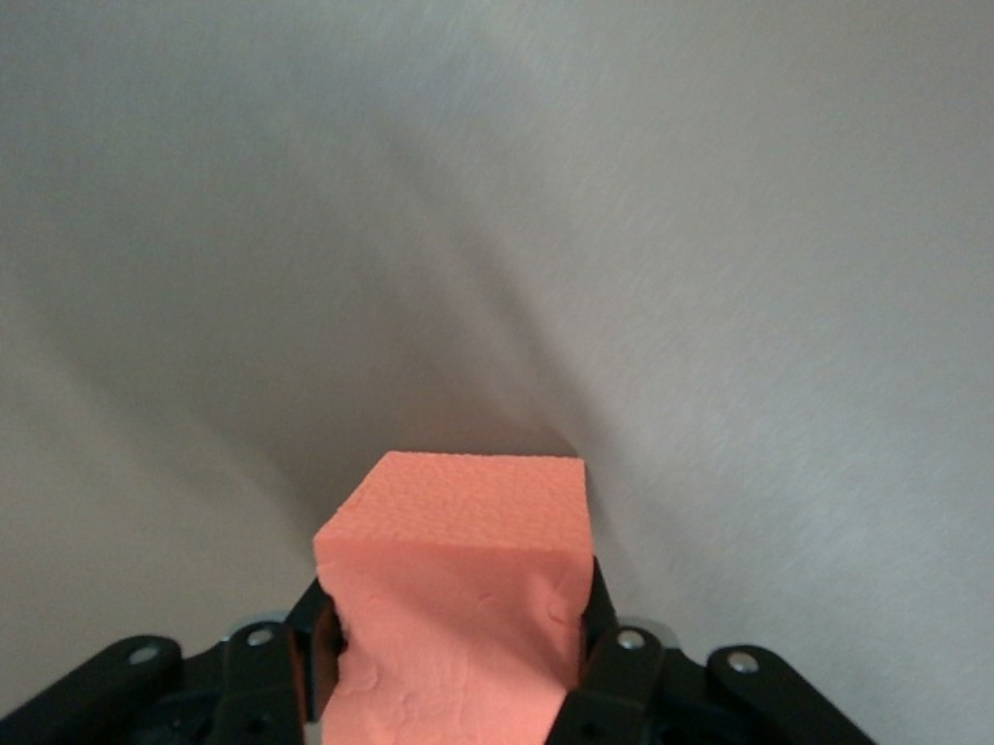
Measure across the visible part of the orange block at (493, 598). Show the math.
Real size ≈ 5.5 cm
Endpoints: (334, 598), (587, 598)
Size in the image = 587 - 334 = 253 px
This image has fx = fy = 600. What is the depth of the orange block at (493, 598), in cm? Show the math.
Depth = focal length × real size / size in the image = 600 × 5.5 / 253 = 13.0 cm
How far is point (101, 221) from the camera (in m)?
0.177
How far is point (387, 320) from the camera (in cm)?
17.4
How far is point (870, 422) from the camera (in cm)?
16.6
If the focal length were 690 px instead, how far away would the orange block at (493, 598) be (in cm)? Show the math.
Depth = focal length × real size / size in the image = 690 × 5.5 / 253 = 15.0 cm
